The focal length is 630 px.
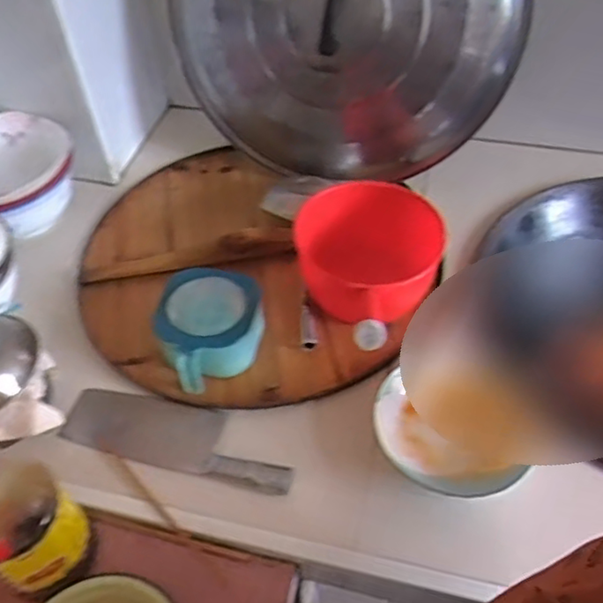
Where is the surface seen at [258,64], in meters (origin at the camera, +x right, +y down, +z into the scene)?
(-0.063, -0.351, 0.934)

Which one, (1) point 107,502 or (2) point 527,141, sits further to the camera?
(2) point 527,141

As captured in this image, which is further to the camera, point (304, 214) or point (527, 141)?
point (527, 141)

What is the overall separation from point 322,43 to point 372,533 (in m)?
0.65

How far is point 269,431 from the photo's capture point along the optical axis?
2.451ft

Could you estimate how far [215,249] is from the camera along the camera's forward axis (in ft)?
2.96

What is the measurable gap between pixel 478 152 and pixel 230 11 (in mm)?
436

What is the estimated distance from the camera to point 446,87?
0.93 m

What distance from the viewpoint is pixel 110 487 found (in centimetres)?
72.3

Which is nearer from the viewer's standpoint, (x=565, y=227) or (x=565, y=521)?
(x=565, y=521)

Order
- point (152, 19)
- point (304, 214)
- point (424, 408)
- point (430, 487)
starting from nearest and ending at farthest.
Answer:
point (430, 487), point (424, 408), point (304, 214), point (152, 19)

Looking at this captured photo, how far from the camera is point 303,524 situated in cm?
68.6

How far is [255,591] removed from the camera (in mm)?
668

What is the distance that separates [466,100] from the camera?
94.7 cm

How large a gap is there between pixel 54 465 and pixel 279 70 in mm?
621

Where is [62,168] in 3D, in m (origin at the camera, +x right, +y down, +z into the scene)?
(-0.349, -0.194, 0.919)

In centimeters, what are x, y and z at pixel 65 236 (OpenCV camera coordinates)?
(-38.2, -10.5, 101.9)

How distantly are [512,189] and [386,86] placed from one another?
0.27 metres

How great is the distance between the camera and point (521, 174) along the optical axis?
1.01m

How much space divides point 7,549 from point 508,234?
0.79 m

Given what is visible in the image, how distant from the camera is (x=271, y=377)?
0.80 m

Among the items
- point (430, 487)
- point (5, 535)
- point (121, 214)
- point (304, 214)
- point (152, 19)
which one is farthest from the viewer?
point (152, 19)

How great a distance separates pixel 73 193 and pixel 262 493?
1.953ft
